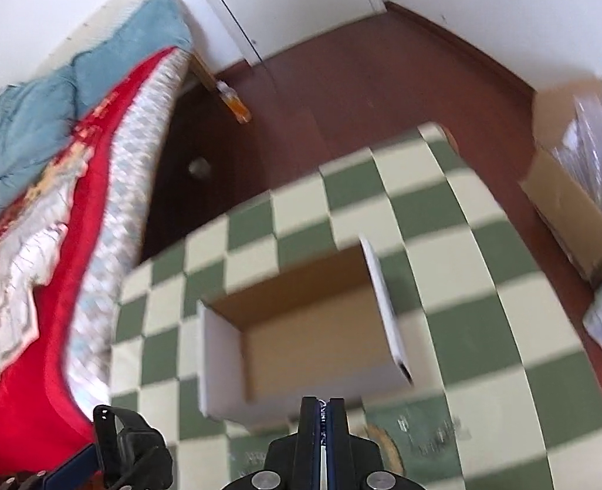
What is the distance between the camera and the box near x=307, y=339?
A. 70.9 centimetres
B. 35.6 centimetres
B. 35.6 centimetres
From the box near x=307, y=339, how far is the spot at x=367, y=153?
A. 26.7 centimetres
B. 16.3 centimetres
A. 26.7 centimetres
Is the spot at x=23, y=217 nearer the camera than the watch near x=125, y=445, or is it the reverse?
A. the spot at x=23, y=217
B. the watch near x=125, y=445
B. the watch near x=125, y=445
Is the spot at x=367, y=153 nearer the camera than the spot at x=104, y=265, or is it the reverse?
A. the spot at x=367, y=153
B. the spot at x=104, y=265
A. the spot at x=367, y=153
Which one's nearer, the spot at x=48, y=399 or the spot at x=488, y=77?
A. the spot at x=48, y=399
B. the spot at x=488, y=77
A. the spot at x=48, y=399
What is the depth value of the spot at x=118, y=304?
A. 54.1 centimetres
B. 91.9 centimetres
A. 54.1 centimetres
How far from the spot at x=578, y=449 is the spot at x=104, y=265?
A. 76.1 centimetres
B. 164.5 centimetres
A. 76.1 centimetres
